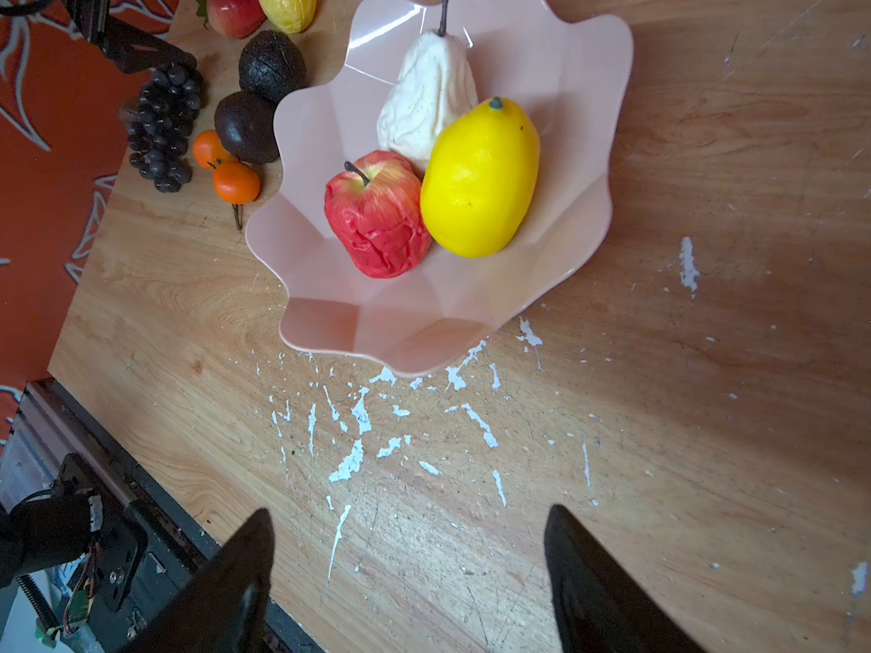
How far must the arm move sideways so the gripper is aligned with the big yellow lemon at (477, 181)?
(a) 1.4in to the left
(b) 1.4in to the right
(b)
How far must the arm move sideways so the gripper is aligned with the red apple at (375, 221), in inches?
0.7in to the left
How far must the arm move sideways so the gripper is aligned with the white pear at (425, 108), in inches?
0.5in to the right
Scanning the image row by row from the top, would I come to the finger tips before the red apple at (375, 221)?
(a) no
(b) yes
(a)
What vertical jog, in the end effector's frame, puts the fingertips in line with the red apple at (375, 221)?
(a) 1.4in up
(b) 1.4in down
(a)
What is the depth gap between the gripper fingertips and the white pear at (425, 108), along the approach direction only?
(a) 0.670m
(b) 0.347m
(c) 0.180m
(c)
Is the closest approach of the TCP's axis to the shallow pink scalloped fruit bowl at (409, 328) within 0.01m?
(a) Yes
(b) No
(b)
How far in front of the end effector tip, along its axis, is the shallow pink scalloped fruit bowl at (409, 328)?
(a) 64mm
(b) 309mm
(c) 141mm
(c)
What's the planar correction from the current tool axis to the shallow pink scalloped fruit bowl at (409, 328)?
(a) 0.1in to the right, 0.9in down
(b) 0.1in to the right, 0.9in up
(a)
